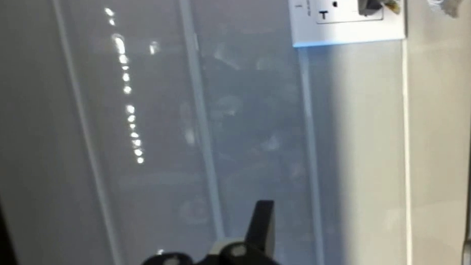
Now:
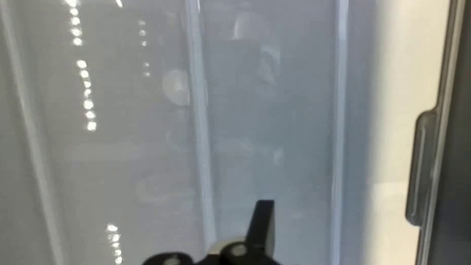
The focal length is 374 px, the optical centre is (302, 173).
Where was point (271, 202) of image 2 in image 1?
on the gripper
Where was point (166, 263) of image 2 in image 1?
on the gripper
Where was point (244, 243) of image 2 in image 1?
on the gripper
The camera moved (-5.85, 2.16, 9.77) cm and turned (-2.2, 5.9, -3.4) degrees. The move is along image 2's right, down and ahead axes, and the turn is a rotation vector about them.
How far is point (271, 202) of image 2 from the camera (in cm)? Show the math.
Match in image 1: it moves with the camera, so can't triangulate
Estimated depth ≈ 15.0 cm
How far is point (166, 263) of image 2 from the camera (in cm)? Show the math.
Match in image 1: it moves with the camera, so can't triangulate
Estimated depth ≈ 10.5 cm
